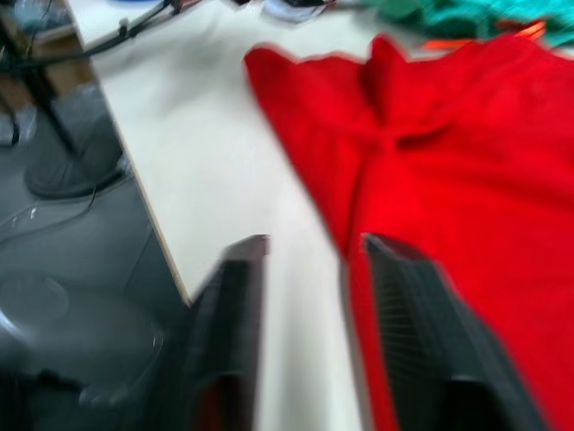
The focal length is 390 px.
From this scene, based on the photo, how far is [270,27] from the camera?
36.6 centimetres

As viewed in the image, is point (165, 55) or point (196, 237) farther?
point (165, 55)

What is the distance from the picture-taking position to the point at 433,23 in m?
0.346

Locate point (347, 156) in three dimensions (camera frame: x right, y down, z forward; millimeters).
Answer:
(35, -34, 224)

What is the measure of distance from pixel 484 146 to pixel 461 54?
11.7cm

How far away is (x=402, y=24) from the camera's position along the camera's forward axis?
1.208ft

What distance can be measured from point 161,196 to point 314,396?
0.142m

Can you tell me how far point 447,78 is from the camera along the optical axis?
0.913 ft

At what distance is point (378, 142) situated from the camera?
0.745ft

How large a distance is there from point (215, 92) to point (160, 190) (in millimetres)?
104

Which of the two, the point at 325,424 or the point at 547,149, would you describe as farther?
the point at 547,149

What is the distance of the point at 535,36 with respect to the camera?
1.095 ft

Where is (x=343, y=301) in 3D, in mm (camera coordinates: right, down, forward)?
(25, 37, 169)

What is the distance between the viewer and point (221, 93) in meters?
0.292

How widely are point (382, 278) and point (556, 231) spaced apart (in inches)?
5.99

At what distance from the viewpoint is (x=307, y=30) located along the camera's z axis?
1.167 feet

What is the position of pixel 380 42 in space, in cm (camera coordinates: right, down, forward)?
(7.3, -13.5, 29.6)

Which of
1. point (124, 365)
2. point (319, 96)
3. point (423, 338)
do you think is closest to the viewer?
point (423, 338)

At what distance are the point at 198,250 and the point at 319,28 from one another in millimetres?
262

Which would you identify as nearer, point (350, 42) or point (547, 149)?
point (547, 149)

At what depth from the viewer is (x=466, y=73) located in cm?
28.6

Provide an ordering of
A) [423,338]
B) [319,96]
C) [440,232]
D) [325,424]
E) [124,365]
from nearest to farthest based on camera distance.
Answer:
[423,338], [325,424], [440,232], [319,96], [124,365]

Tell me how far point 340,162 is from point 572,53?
0.898 feet
